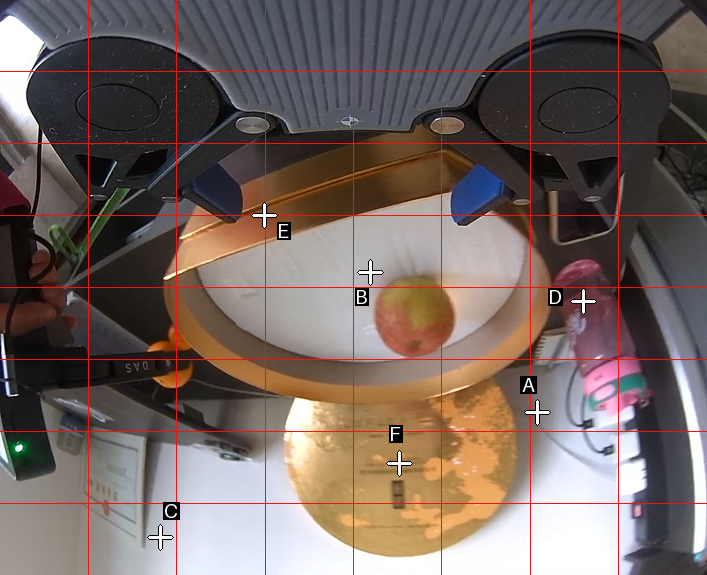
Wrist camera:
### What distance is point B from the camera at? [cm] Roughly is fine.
32 cm

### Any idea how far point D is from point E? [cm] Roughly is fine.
32 cm

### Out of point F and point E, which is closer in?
Point E

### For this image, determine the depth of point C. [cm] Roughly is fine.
56 cm

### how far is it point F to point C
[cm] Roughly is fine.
66 cm

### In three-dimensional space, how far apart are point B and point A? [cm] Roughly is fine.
41 cm

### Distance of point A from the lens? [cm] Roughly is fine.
47 cm

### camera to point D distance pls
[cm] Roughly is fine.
29 cm

